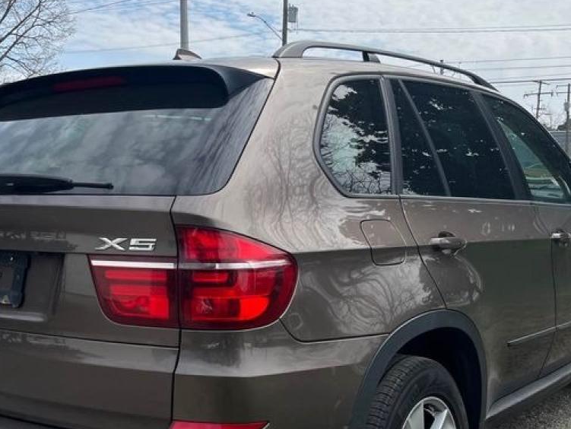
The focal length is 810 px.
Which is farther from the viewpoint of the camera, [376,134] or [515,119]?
[515,119]

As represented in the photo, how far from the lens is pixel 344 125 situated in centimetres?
279

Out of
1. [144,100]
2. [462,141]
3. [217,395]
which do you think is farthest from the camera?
[462,141]

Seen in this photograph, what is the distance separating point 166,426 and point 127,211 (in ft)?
1.99

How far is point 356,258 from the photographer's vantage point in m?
2.49

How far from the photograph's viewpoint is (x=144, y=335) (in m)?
2.22

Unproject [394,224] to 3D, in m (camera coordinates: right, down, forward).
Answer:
(0.36, 0.03, 2.70)

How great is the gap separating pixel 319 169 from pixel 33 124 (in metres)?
1.09

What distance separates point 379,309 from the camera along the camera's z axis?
8.26 ft

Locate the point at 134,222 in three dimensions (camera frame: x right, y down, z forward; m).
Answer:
(-0.42, 0.02, 2.25)

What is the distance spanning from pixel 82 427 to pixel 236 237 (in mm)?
724

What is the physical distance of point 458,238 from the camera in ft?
9.83

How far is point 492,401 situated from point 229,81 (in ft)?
5.50

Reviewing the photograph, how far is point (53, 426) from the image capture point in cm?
235

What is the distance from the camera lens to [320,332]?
2.34 metres

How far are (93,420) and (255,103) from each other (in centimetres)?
107

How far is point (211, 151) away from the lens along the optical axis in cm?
239

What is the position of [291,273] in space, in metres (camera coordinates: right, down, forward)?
(0.02, 0.17, 2.28)

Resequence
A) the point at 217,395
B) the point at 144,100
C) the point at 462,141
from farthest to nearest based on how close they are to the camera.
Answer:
the point at 462,141 > the point at 144,100 > the point at 217,395

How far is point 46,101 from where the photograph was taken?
2959 millimetres

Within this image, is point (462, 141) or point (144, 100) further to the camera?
point (462, 141)

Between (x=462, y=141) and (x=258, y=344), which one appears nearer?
(x=258, y=344)

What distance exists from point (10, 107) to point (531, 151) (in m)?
2.43
